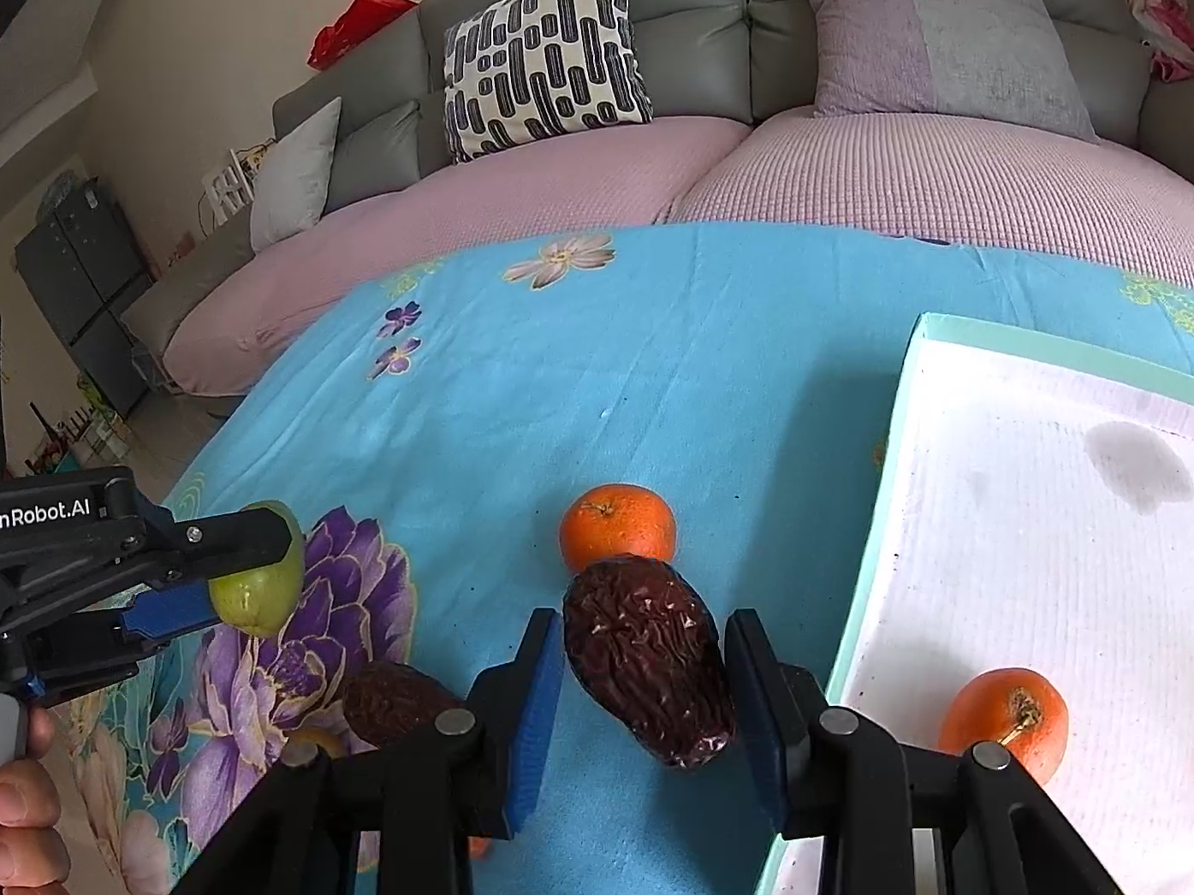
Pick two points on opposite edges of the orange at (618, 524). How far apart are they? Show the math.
True size ~ 3.8 cm
Edges: (559, 532), (674, 518)
Size in pixels = sqrt((674 - 559)**2 + (532 - 518)**2) = 116 px
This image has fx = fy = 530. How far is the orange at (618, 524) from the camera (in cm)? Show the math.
Depth = focal length * true size / size in pixels = 530 * 3.8 / 116 = 17.4 cm
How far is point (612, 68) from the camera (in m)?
0.64
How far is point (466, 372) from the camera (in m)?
0.29
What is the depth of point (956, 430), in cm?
18.1
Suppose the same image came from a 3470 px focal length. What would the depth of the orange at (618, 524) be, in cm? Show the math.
Depth = focal length * true size / size in pixels = 3470 * 3.8 / 116 = 113.7 cm
